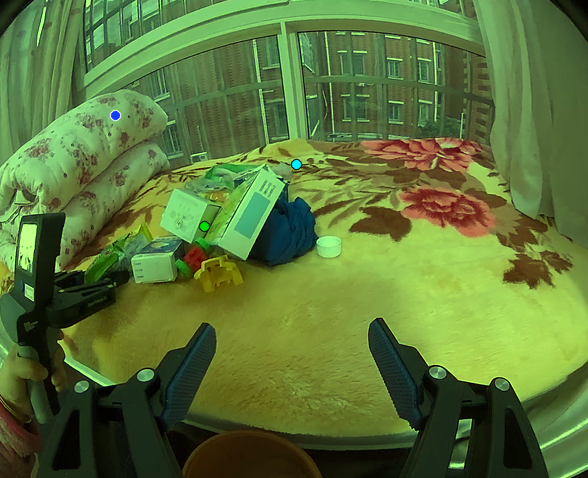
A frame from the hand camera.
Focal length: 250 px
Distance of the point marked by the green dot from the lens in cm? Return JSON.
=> {"answer_cm": 31.1}
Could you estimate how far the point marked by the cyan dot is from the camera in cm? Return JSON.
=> {"answer_cm": 59.3}
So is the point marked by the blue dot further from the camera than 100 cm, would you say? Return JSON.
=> {"answer": false}
